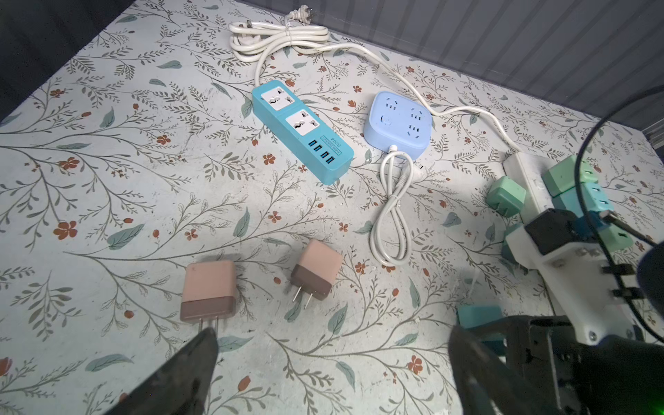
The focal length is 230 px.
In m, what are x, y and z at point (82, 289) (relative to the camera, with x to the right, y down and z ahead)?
(-0.223, 0.068, 0.207)

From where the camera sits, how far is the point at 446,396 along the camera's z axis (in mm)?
230

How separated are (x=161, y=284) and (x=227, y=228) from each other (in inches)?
2.95

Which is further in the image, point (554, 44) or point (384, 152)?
point (554, 44)

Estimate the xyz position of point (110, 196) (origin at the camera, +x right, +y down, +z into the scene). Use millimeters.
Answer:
(-235, -11, 247)

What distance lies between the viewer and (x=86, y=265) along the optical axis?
215 millimetres

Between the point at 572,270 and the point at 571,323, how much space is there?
0.120ft

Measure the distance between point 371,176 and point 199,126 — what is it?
0.24 meters

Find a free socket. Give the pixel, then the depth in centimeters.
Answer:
(303, 123), 30.8 centimeters

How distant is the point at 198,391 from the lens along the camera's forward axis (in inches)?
3.26

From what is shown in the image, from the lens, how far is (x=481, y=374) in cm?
7.4

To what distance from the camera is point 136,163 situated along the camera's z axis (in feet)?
0.88

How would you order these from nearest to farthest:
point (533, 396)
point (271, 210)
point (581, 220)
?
point (533, 396)
point (581, 220)
point (271, 210)

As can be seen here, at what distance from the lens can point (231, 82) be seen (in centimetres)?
35.6

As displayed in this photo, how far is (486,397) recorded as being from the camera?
7.8 cm

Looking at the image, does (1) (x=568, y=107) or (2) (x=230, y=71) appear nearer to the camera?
(2) (x=230, y=71)

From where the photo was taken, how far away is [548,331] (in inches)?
6.28

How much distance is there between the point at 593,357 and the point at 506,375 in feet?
0.52
